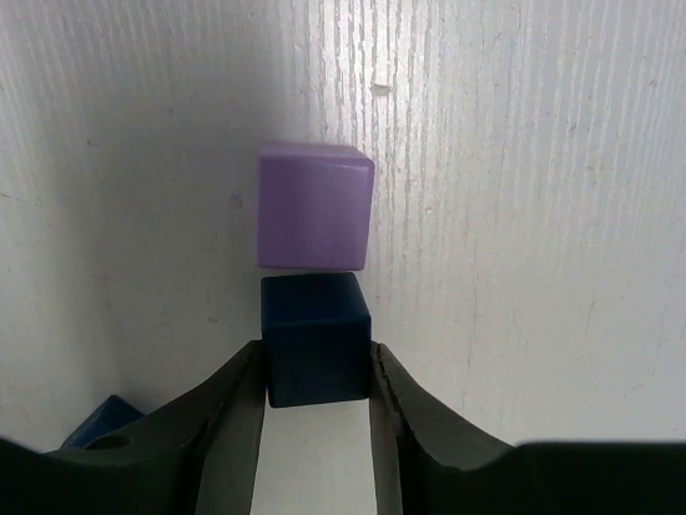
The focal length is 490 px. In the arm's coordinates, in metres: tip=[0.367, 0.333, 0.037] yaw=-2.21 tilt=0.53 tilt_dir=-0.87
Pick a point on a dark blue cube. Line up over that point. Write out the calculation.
Dark blue cube: pixel (316, 316)
Going straight down, the gripper lands at: (318, 353)
Gap right in the image ~ -0.002 m
Gap up in the image ~ 0.017 m
Image right, in the arm's axes = (cos(yaw), sin(yaw)) = (cos(-2.21), sin(-2.21)) = (-0.597, -0.803)
Image up, in the arm's axes = (-sin(yaw), cos(yaw)) = (0.803, -0.597)
Move = gap right * image right + gap up * image up = -0.002 * (-0.597, -0.803) + 0.017 * (0.803, -0.597) = (0.015, -0.009) m
New position = tip + move = (0.367, 0.333) + (0.015, -0.009) = (0.382, 0.324) m
Distance to move = sqrt(0.015**2 + (-0.009)**2) = 0.017 m
Lined up before moving (within 0.02 m)? 0.017 < 0.02, so yes
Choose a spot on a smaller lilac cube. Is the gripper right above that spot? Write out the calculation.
Smaller lilac cube: pixel (316, 188)
Going straight down, the gripper lands at: (318, 353)
Gap right in the image ~ -0.001 m
Gap up in the image ~ 0.052 m
Image right, in the arm's axes = (cos(yaw), sin(yaw)) = (cos(-2.21), sin(-2.21)) = (-0.597, -0.803)
Image up, in the arm's axes = (-sin(yaw), cos(yaw)) = (0.803, -0.597)
Move = gap right * image right + gap up * image up = -0.001 * (-0.597, -0.803) + 0.052 * (0.803, -0.597) = (0.042, -0.030) m
New position = tip + move = (0.367, 0.333) + (0.042, -0.030) = (0.409, 0.303) m
Distance to move = sqrt(0.042**2 + (-0.030)**2) = 0.052 m
Lined up (within 0.02 m)? 0.052 >= 0.02, so no
